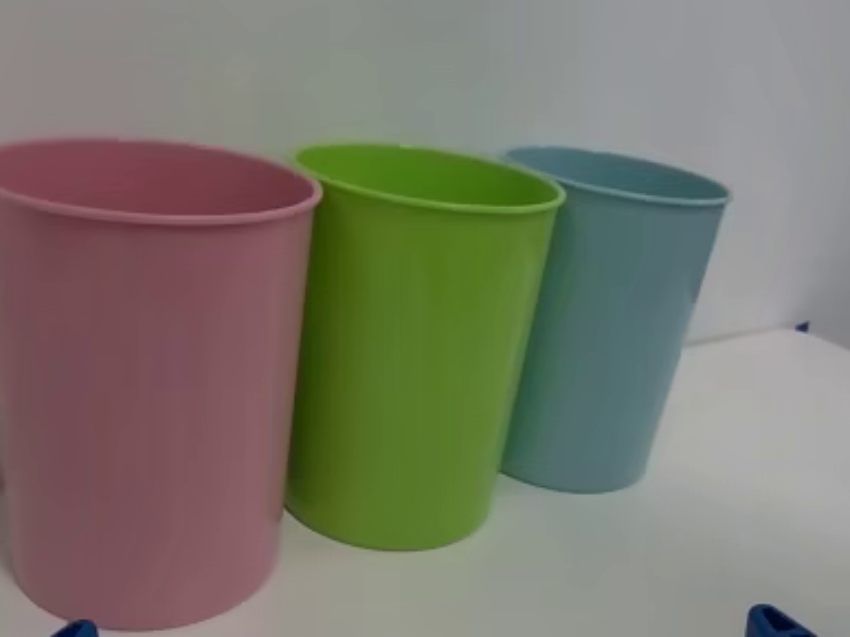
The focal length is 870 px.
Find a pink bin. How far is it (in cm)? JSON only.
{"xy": [143, 343], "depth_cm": 37.9}
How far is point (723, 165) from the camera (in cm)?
85.2
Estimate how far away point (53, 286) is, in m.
0.365
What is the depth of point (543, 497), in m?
0.634
